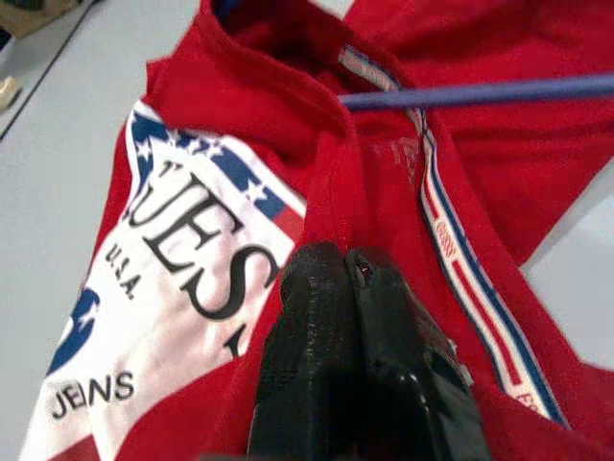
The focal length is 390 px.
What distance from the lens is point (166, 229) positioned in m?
0.161

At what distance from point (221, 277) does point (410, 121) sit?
97mm

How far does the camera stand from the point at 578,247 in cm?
14.0

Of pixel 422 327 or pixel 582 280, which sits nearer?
pixel 422 327

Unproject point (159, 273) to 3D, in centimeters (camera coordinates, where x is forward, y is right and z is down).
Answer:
(15.1, -5.7, 1.4)

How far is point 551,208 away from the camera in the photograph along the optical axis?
6.14 inches

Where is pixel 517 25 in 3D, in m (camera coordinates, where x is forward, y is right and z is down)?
(0.173, 0.098, -0.098)

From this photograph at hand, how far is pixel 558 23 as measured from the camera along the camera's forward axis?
0.165 meters

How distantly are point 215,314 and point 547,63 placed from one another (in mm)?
178

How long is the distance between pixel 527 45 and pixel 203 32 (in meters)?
0.147

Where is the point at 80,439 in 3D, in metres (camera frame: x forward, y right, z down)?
(0.137, -0.080, 0.071)

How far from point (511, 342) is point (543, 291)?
0.107 ft

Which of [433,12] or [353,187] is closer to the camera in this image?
[353,187]

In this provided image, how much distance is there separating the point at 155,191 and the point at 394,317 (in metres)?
0.145

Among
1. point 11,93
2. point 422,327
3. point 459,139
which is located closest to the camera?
point 422,327

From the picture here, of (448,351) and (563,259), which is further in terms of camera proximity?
(563,259)

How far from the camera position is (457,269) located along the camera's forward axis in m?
0.130

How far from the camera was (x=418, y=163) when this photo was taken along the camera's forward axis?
14.7 cm

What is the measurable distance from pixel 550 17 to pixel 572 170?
71mm

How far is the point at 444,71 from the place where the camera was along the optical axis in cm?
18.8

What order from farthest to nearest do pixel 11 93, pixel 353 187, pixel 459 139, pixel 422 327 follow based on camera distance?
1. pixel 11 93
2. pixel 459 139
3. pixel 353 187
4. pixel 422 327

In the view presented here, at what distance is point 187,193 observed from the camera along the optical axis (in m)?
0.166

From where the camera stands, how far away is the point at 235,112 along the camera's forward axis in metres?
0.170
